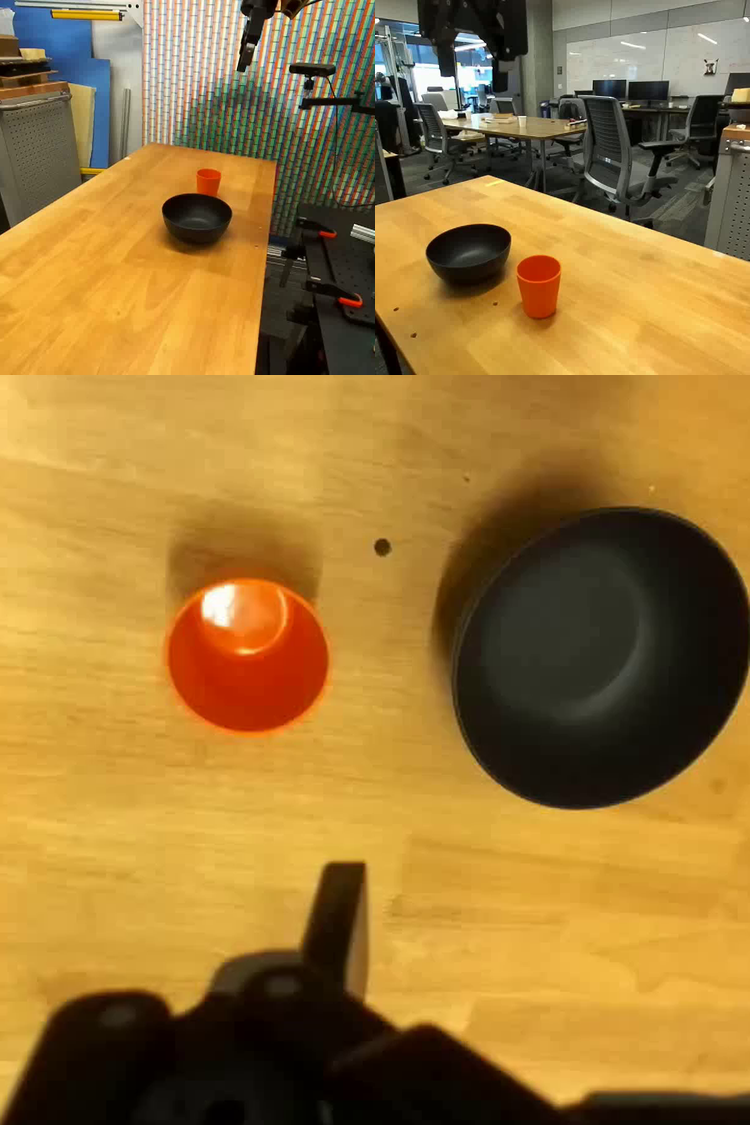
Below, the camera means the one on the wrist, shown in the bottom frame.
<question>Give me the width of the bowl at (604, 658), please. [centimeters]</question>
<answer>17.4 cm</answer>
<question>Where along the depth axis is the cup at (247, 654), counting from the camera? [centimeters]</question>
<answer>50.5 cm</answer>
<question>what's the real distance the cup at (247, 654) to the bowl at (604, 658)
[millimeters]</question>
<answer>215 mm</answer>
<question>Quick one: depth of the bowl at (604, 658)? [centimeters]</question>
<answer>55.9 cm</answer>
